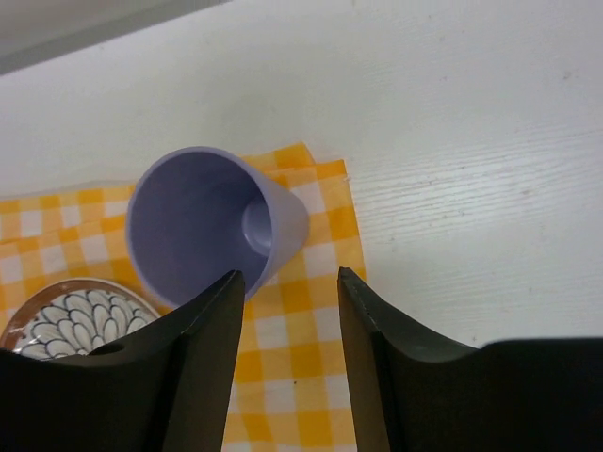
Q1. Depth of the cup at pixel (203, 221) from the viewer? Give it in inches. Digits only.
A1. 9.9

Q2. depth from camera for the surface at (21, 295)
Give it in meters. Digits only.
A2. 0.362

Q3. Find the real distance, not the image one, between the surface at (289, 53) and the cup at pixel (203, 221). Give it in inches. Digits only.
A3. 6.8

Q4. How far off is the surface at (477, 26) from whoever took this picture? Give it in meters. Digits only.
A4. 0.289

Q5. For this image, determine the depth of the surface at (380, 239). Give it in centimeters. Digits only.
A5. 29.9

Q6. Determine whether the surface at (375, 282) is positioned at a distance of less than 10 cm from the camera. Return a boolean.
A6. false

